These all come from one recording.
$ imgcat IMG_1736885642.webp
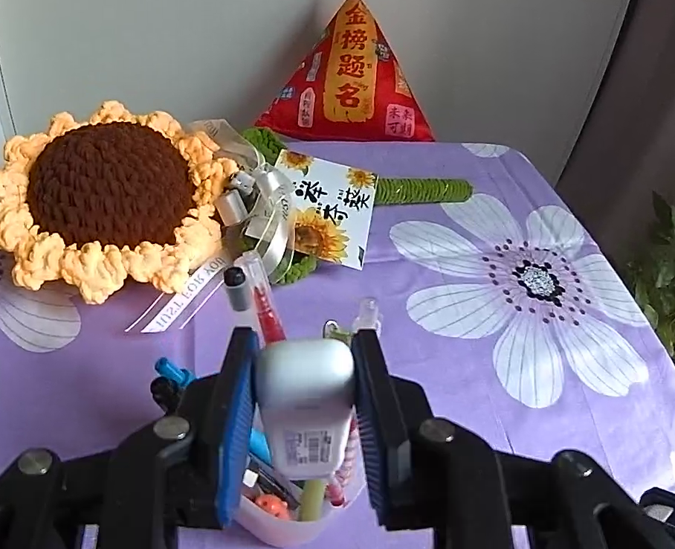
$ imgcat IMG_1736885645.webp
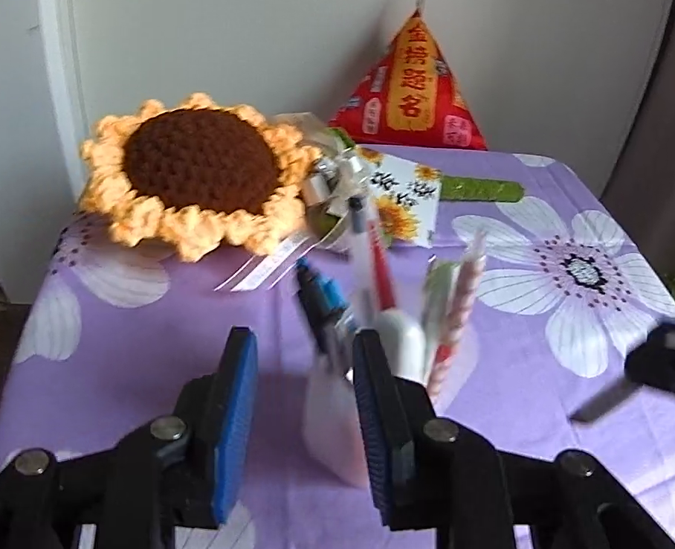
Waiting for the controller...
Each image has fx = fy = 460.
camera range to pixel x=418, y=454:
80 mm
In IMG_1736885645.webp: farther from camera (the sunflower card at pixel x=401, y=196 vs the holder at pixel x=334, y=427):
The sunflower card
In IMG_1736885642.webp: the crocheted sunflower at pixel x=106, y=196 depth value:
275 mm
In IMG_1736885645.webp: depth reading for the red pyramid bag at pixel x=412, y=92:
543 mm
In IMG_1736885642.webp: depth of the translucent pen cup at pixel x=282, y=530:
183 mm
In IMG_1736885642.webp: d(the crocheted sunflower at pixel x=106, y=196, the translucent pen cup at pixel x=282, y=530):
232 mm
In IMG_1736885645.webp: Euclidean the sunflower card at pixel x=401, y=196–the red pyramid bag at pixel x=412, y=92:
221 mm
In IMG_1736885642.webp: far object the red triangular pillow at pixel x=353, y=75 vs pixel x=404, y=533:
The red triangular pillow at pixel x=353, y=75
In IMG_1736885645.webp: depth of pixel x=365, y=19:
584 mm
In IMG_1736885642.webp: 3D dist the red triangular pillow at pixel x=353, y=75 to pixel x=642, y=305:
472 mm
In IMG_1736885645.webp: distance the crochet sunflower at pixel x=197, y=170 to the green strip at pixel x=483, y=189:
284 mm
